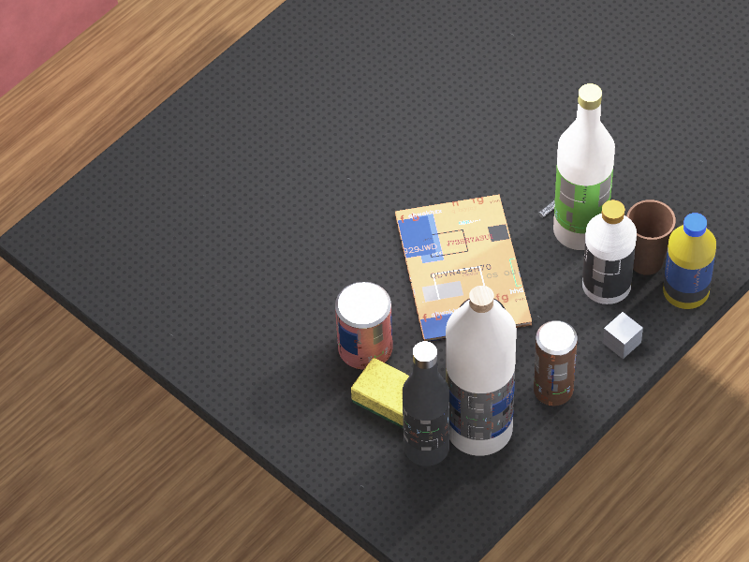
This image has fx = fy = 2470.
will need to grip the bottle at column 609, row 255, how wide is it 0.07 m
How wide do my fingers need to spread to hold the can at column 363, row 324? I'd estimate 0.07 m.
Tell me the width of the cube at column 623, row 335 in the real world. 0.05 m wide.
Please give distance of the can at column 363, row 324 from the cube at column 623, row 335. Estimated: 0.35 m.
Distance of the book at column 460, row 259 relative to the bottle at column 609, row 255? Around 0.23 m, point to point.
